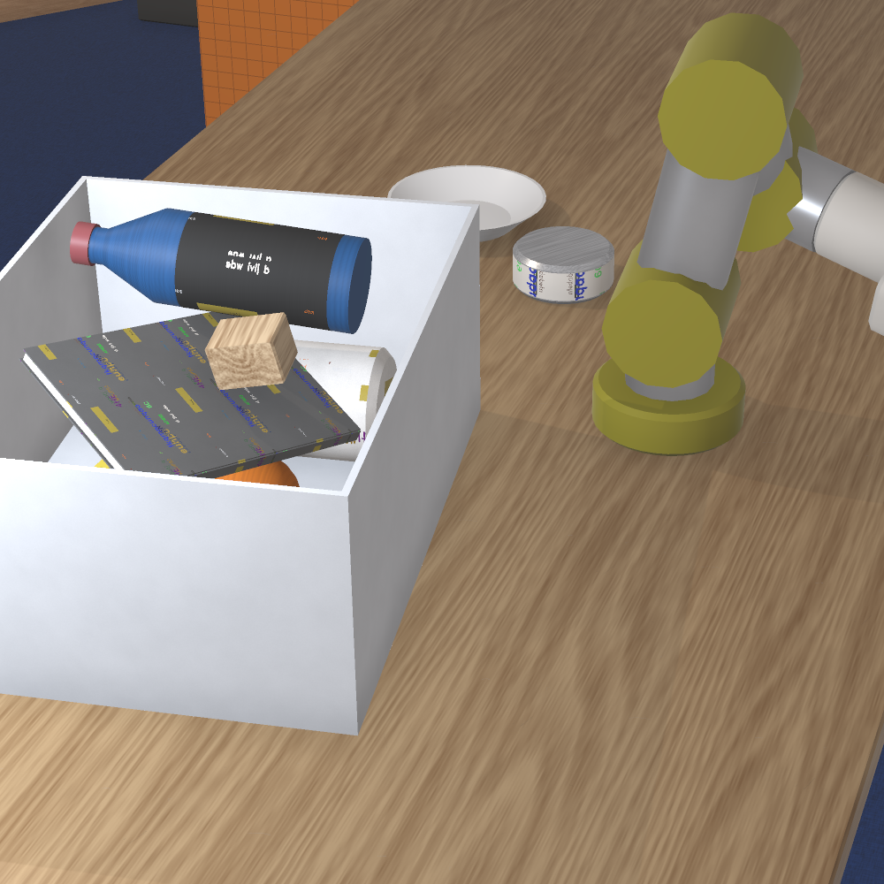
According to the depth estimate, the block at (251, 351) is 1.41m from the camera.
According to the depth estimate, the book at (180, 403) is 1.40m from the camera.
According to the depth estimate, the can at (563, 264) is 1.76m from the camera.
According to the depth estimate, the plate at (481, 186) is 1.95m from the camera.
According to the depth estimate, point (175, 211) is 1.49m from the camera.
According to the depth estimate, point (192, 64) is 3.95m from the camera.
